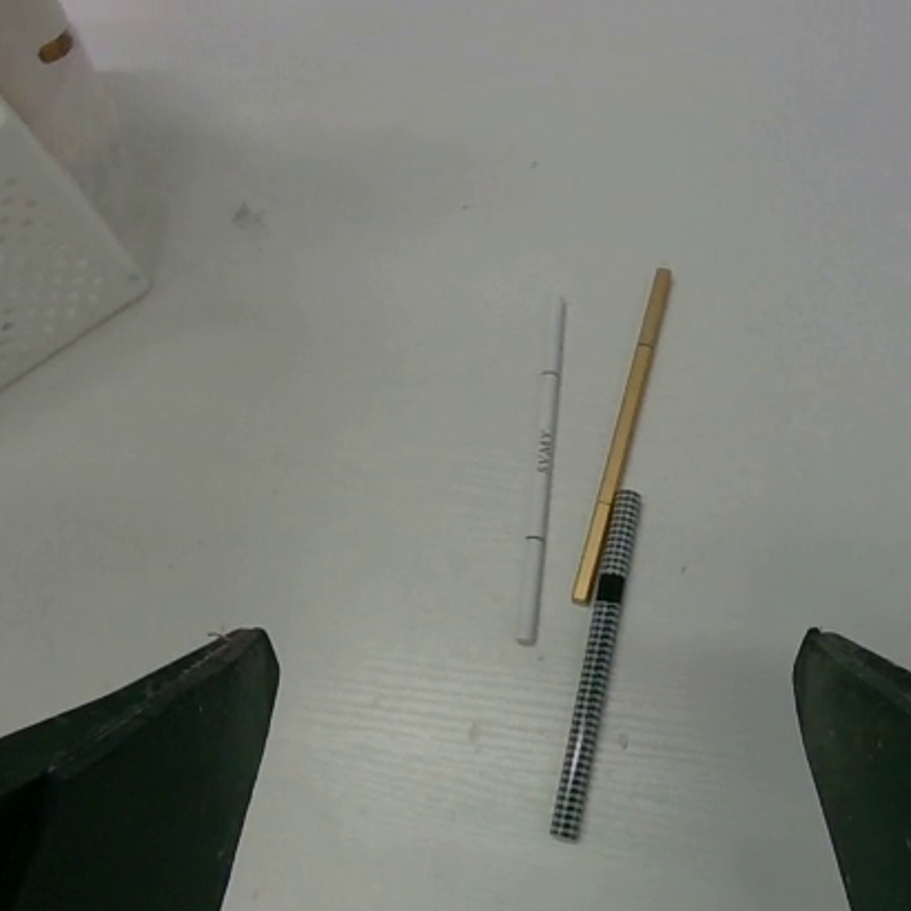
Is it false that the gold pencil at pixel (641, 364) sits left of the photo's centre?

yes

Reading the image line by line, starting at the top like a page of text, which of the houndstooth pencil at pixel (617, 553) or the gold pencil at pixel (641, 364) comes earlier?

the gold pencil

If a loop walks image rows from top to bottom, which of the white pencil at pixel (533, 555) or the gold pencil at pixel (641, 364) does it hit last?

the white pencil

